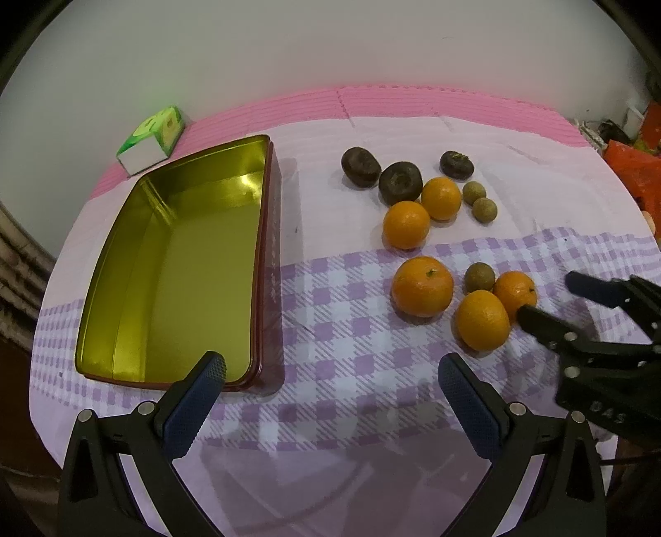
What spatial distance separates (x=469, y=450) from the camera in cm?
12.0

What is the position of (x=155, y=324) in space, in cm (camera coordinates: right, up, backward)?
(-15.5, -3.9, -18.2)

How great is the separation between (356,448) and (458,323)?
0.102 metres

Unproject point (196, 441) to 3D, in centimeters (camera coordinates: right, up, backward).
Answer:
(-9.6, -11.5, -13.5)

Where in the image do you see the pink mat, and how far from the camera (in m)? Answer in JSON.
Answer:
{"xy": [413, 100], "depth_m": 0.344}

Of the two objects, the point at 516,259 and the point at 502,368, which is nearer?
the point at 502,368

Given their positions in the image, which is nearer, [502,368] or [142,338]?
[502,368]

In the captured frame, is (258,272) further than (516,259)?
No

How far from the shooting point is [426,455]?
0.403ft

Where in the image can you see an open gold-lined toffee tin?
(271, 247)

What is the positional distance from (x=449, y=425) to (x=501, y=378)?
5.1 centimetres

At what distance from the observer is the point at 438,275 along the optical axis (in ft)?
0.488

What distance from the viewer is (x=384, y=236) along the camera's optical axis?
20.4 cm

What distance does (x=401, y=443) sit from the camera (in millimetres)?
129

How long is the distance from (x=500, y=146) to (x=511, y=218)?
160mm

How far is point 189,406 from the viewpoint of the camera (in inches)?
2.76

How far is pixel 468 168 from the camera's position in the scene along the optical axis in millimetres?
224

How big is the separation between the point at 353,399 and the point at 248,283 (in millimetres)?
117

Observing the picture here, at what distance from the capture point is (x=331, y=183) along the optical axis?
0.798ft
